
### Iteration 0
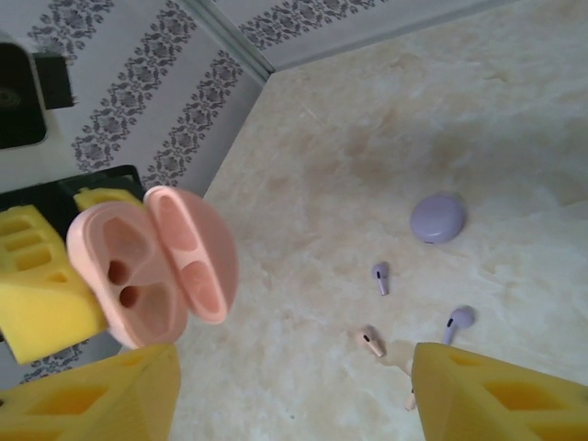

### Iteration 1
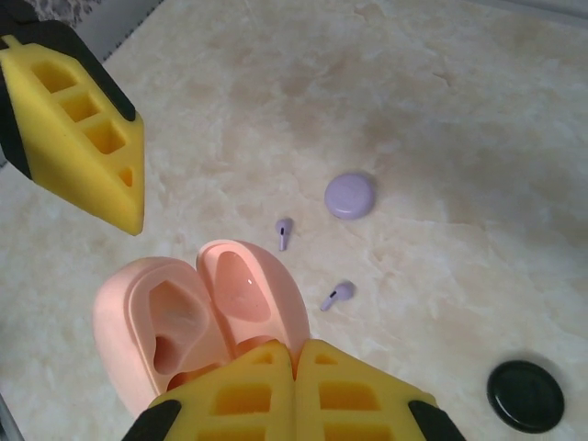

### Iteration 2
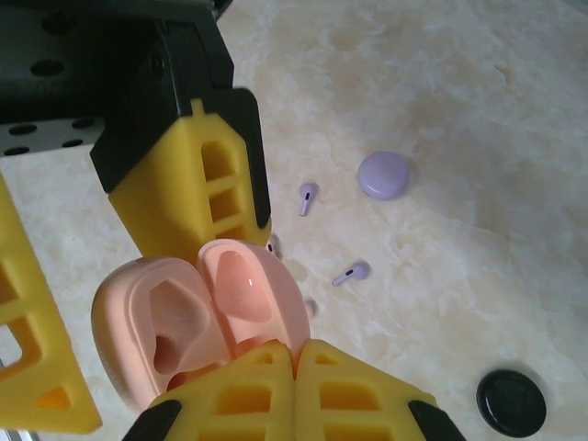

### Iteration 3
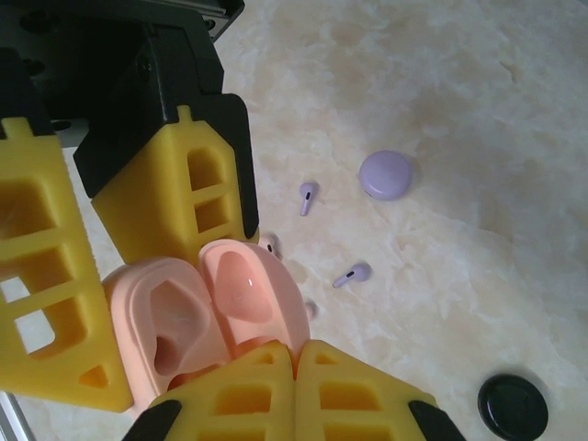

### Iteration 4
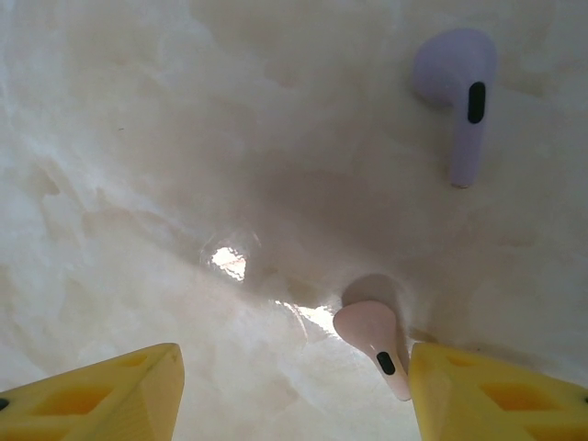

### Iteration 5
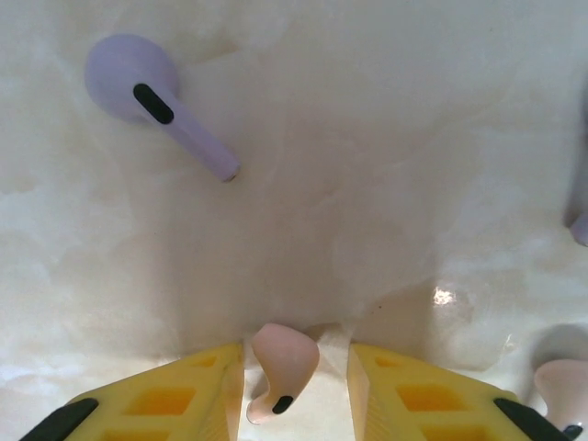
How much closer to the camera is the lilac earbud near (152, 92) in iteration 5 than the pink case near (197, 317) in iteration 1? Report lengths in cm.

2.6 cm.

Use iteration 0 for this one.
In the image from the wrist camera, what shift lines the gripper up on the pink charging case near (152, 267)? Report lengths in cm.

Left by 4.5 cm, then up by 1.1 cm.

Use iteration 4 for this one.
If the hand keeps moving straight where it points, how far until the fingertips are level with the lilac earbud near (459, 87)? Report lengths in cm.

~0.7 cm.

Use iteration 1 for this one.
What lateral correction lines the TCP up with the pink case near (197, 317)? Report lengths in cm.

Left by 2.4 cm.

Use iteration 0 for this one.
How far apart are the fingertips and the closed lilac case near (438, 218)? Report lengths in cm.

~27.8 cm.

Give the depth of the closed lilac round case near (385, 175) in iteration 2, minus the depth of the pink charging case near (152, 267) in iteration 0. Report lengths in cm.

23.2 cm.

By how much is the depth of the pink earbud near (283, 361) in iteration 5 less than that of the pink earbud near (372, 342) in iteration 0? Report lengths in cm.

25.2 cm.

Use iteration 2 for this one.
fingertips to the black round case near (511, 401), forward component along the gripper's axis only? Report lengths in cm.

~12.2 cm.

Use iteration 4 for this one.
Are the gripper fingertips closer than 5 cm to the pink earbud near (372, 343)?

Yes.

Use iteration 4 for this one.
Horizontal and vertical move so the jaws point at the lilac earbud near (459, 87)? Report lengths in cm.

Right by 3.2 cm, then up by 6.6 cm.

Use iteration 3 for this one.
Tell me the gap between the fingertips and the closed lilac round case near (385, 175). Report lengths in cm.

~27.1 cm.

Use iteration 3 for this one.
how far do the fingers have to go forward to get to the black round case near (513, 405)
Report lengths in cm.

~11.9 cm.

